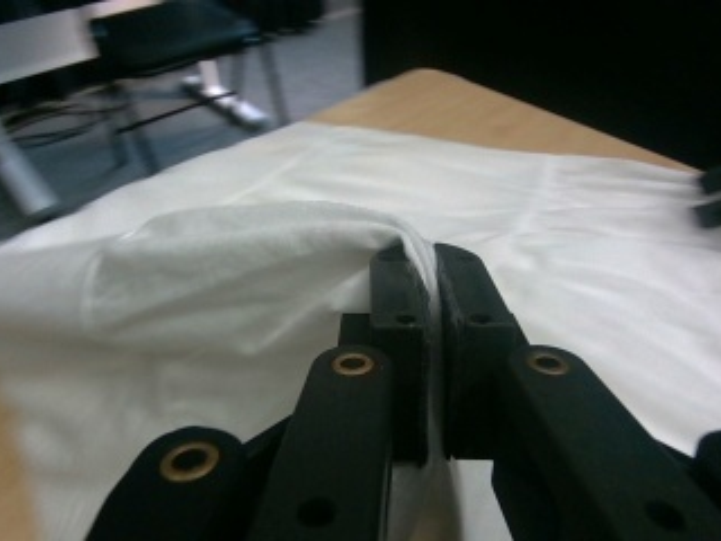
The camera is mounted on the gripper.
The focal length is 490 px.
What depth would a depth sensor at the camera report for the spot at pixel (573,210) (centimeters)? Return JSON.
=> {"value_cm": 45.0}
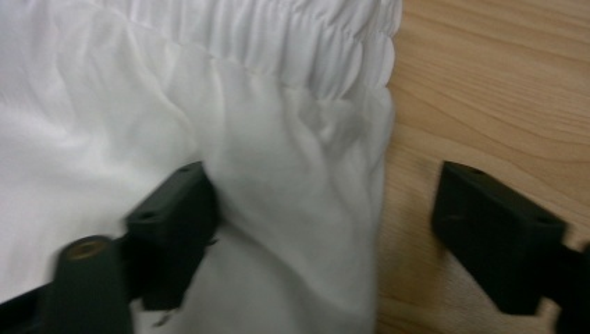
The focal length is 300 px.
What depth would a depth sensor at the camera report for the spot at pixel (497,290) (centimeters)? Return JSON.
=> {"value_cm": 6.6}
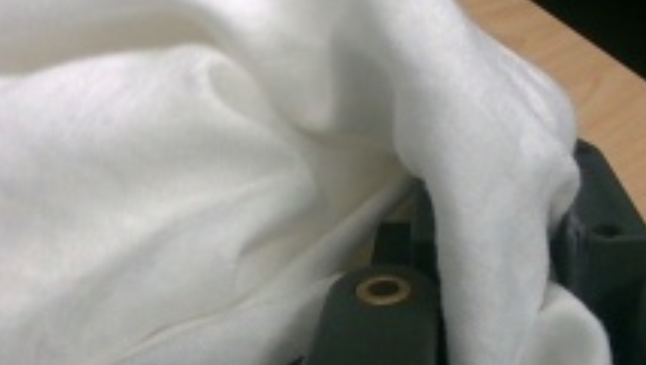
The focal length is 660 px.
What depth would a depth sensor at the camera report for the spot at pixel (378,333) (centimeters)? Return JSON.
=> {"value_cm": 6.8}
